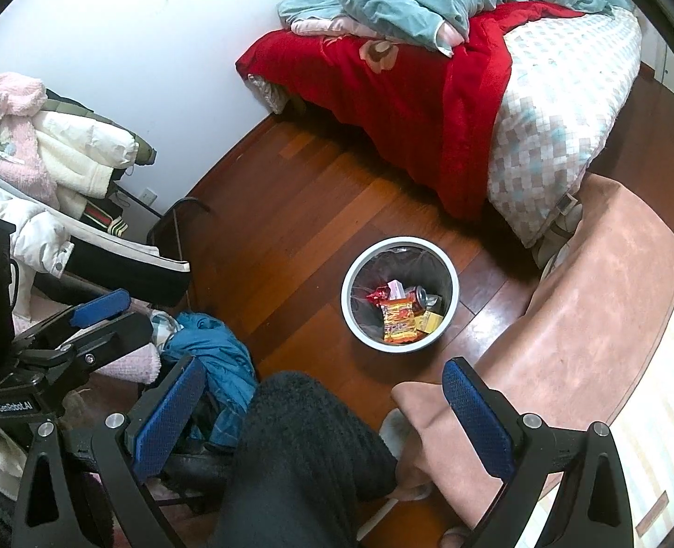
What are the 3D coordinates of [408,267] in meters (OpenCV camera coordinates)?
(0.173, -0.016, 0.682)

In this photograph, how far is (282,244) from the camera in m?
1.117

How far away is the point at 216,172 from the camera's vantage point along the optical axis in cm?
151.5

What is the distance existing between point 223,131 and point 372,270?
131.0cm

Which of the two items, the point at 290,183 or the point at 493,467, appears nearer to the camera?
the point at 493,467

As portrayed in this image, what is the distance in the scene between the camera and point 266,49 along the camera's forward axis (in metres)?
1.013

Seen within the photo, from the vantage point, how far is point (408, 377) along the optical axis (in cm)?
75.4

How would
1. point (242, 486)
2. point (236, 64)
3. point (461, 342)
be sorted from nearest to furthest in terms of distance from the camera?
1. point (242, 486)
2. point (461, 342)
3. point (236, 64)

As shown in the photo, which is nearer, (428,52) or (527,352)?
(527,352)

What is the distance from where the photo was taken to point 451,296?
54.3 cm

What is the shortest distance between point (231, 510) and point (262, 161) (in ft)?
4.874

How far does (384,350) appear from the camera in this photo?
0.539 metres

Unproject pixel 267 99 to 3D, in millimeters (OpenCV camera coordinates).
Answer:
(-376, -976, 1355)

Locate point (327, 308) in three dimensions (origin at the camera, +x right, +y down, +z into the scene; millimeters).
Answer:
(-32, 112, 936)

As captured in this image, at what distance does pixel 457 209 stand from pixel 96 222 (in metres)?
1.164

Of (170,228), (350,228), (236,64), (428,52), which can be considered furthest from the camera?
(170,228)

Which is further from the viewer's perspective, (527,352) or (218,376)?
(218,376)

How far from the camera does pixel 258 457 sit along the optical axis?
1.083ft

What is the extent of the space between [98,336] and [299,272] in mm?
936

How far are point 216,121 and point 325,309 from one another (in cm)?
122.1

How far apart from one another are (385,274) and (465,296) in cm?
26.9

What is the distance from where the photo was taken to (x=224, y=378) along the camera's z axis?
0.762 metres

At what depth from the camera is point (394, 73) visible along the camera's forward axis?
1.924 ft
